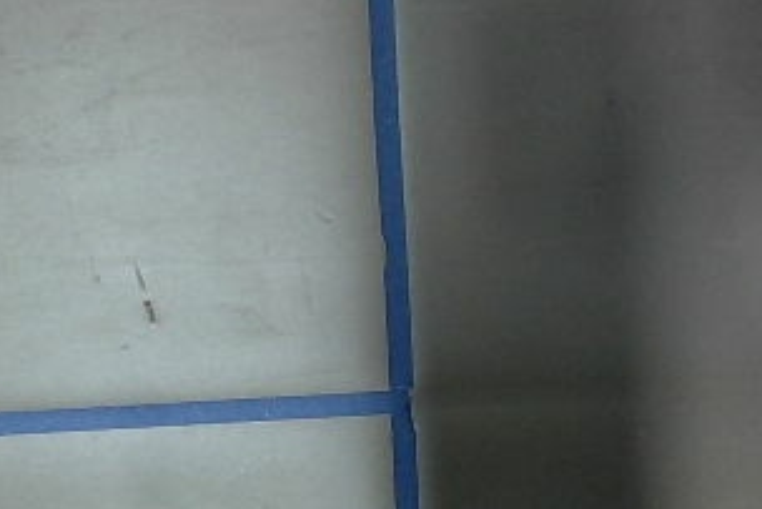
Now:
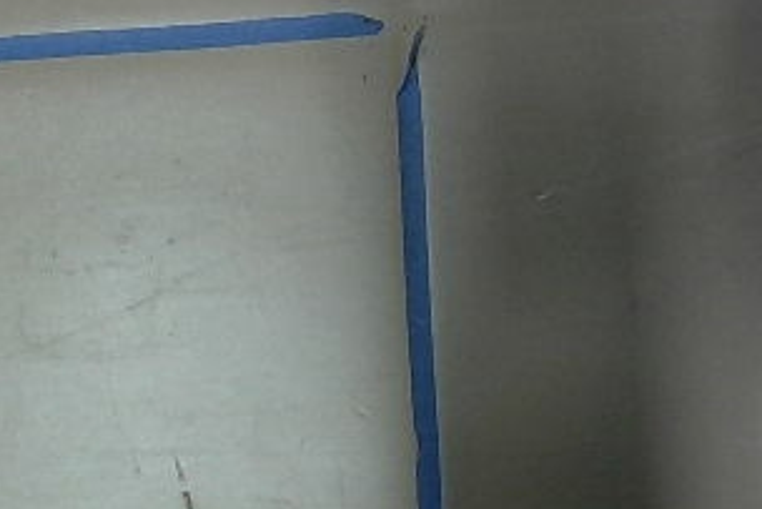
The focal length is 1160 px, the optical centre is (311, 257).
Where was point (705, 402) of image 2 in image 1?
[682, 202]
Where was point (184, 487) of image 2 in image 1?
[145, 296]
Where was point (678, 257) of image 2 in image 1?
[657, 49]
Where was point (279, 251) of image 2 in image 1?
[239, 47]
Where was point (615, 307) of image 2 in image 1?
[591, 103]
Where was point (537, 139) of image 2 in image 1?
out of view
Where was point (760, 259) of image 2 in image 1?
[744, 50]
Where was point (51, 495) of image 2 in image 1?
[8, 305]
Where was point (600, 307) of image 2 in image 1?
[575, 103]
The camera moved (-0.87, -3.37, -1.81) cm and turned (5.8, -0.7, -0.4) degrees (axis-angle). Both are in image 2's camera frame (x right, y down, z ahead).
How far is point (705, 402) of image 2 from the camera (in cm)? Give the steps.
Match in image 1: (682, 202)
Lens distortion: small
Without the rotation = (682, 202) rotated by (-5.8, 0.7, 0.4) degrees = (698, 322)
Shift in y = 322 - 402 = -80 px
Pixels from centre = 322 - 257 = 65 px
Depth = (focal length · move down - pixels from centre · move ahead) / shift = (1160 · (-3.37) - 65 · (-1.81)) / (-80) = (-3909.2 - (-117.65)) / (-80) = -3791.55 / (-80) = 47.4 cm
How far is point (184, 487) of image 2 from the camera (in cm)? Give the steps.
Match in image 1: (145, 296)
Lens distortion: small
Without the rotation = (145, 296) rotated by (-5.8, 0.7, 0.4) degrees = (157, 413)
Shift in y = 413 - 487 = -74 px
Pixels from centre = 413 - 257 = 156 px
Depth = (focal length · move down - pixels from centre · move ahead) / shift = (1160 · (-3.37) - 156 · (-1.81)) / (-74) = (-3909.2 - (-282.36)) / (-74) = -3626.84 / (-74) = 49.0 cm
